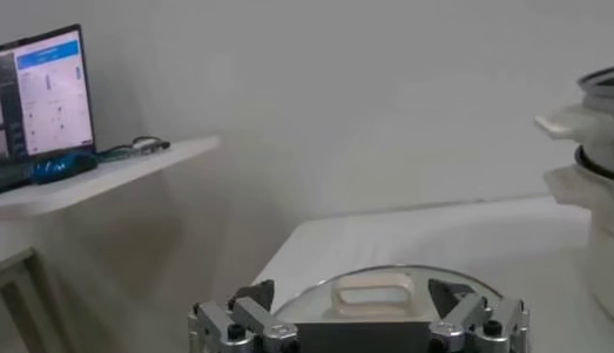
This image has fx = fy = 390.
Prompt: Determine whether the lid at (380, 294) is located at a distance greater than 20 cm from the camera. (yes/no)
Response: Yes.

Prompt: Distance of pixel (228, 60) from the lens?
Response: Approximately 76.7 cm.

Prompt: Can you see whether pixel (191, 210) or pixel (120, 149) is farther from the camera?
Response: That would be pixel (191, 210).

Prompt: Can you estimate how far pixel (217, 13) is from the lid at (380, 294)?
Response: Straight line: 60.8 cm.

Prompt: Tell me whether pixel (604, 97) is closer to the camera than pixel (121, 325). (yes/no)
Response: Yes.

Prompt: Give me the depth of pixel (297, 83).
Response: Depth: 73.9 cm.

